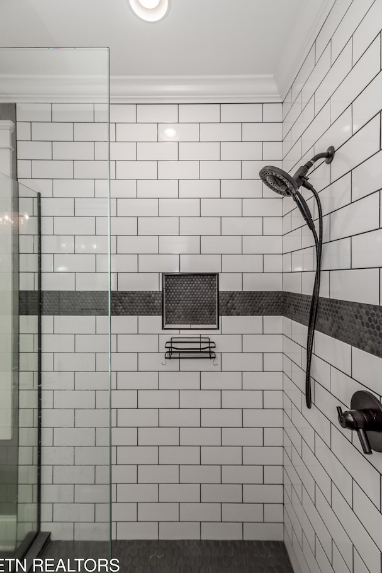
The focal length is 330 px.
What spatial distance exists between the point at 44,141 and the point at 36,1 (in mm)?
788

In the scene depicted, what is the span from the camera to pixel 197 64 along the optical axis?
5.60 ft

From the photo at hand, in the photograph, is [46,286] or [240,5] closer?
[46,286]

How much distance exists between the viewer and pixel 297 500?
160 centimetres

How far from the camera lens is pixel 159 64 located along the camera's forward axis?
1.71m

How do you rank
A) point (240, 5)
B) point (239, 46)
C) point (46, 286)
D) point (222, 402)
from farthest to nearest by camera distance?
point (222, 402) > point (239, 46) > point (240, 5) > point (46, 286)

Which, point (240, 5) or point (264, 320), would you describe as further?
point (264, 320)

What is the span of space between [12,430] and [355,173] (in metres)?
1.24

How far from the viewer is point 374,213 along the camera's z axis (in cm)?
89

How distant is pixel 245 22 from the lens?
56.0 inches

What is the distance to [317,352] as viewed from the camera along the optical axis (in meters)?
1.32

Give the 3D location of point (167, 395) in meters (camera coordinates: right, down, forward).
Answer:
(-0.13, 0.63, 1.89)

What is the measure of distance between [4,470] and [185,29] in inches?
70.4

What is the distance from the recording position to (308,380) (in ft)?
4.37

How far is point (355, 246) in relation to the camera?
0.99 metres

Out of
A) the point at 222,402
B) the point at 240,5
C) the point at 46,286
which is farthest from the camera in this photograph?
the point at 222,402

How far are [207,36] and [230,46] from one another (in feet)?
0.42

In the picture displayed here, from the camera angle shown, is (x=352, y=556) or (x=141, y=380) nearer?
(x=352, y=556)

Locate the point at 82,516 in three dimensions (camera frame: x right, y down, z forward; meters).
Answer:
(-0.32, 0.68, 0.97)

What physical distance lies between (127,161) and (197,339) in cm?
109

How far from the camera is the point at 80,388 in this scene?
97 centimetres

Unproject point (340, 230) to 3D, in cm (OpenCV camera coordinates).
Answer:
(50, -19, 110)

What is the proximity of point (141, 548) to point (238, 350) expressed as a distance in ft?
3.97
